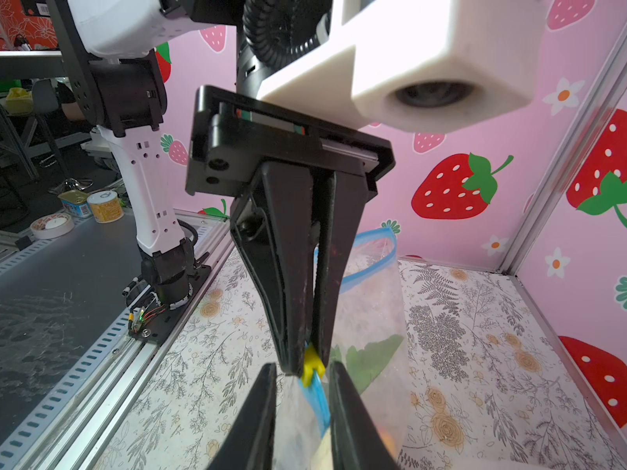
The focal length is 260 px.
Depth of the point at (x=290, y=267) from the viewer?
Estimated at 10.6cm.
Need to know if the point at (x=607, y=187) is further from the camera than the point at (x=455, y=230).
nope
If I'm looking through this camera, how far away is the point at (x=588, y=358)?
It's roughly 50.6cm from the lens.
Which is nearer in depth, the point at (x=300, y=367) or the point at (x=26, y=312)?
The point at (x=300, y=367) is in front.
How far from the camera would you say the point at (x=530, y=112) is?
Depth: 55.7cm.
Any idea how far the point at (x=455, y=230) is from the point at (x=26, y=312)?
~98.1cm
